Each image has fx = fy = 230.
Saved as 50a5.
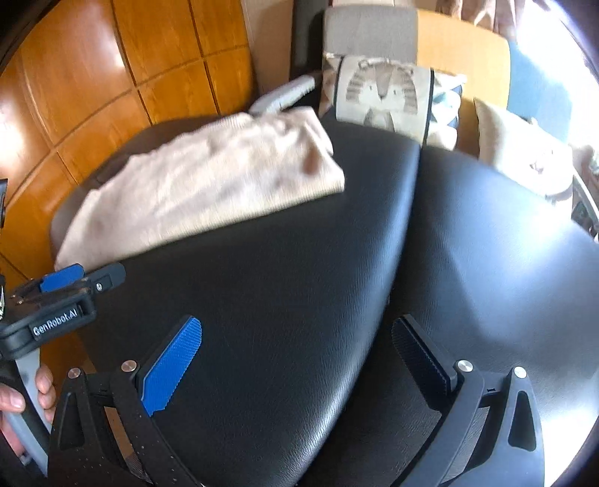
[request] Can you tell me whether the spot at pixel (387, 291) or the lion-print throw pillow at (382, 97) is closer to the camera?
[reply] It looks like the spot at pixel (387, 291) is nearer.
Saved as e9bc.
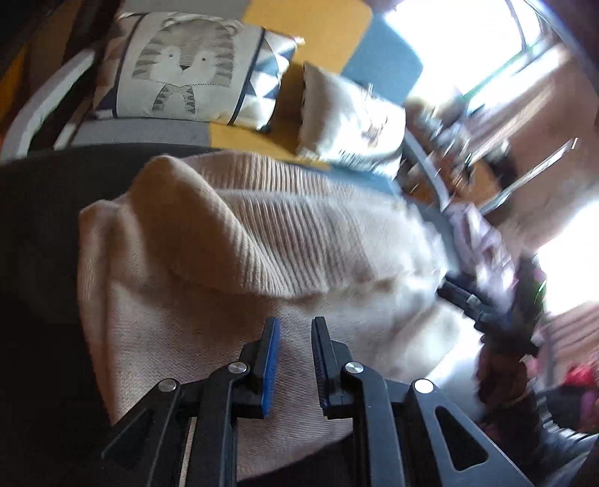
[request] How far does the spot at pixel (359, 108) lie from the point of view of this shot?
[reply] 58.4 cm, roughly.
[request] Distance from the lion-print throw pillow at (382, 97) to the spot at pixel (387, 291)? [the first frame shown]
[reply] 72.7 cm
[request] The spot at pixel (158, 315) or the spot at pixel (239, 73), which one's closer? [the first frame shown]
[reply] The spot at pixel (158, 315) is closer.
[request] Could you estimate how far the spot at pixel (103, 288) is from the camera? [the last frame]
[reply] Roughly 10.2 cm.
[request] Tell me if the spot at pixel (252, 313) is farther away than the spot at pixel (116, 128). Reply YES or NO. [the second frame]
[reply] NO
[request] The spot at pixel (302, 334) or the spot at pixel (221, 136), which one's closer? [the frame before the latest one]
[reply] It looks like the spot at pixel (302, 334) is nearer.
